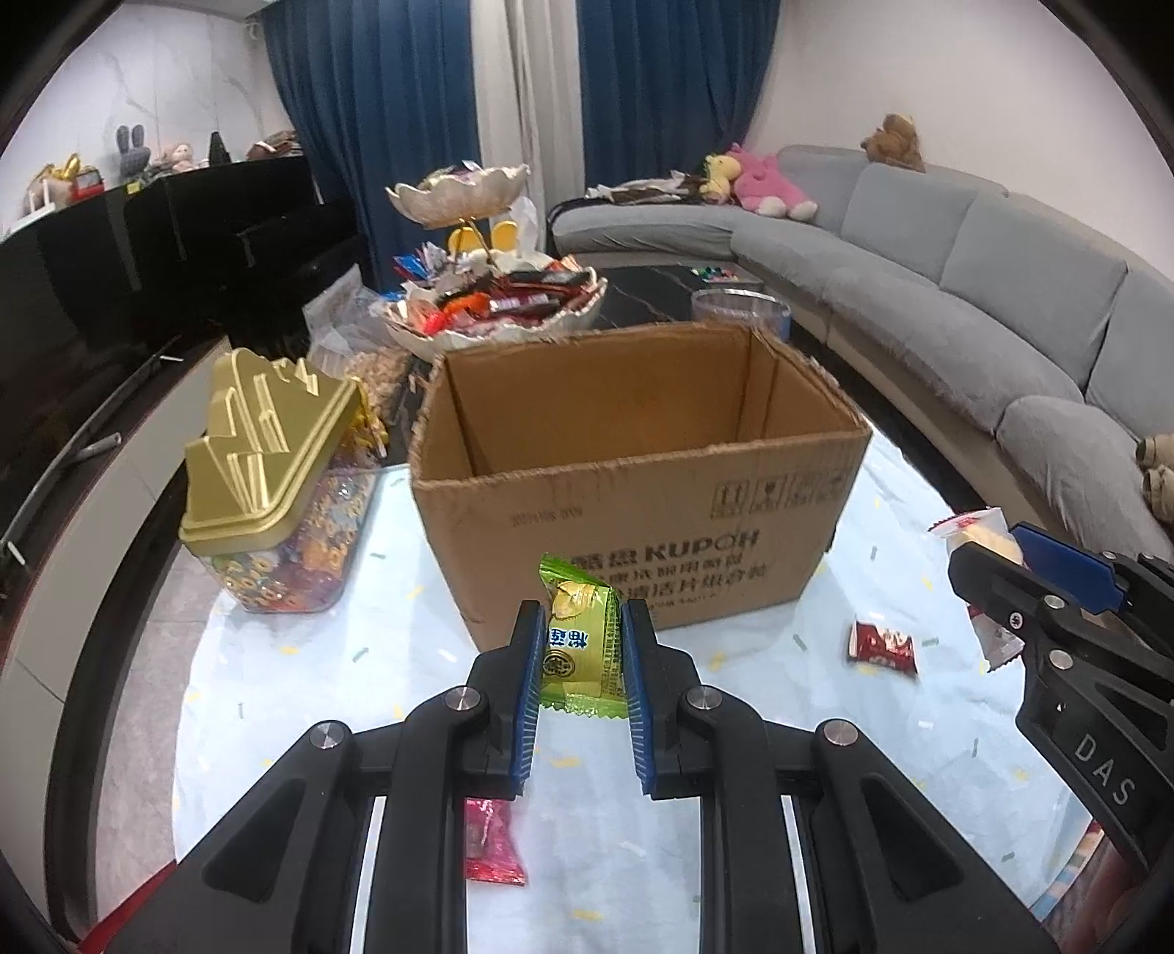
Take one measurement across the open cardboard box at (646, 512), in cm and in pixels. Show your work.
Actual size ≈ 20.3 cm
Edge pixels: (624, 328), (661, 629)
Size in pixels = sqrt((661 - 624)^2 + (629 - 328)^2) = 303 px
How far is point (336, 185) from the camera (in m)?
1.833
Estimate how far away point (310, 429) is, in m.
0.315
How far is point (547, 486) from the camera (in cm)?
18.8
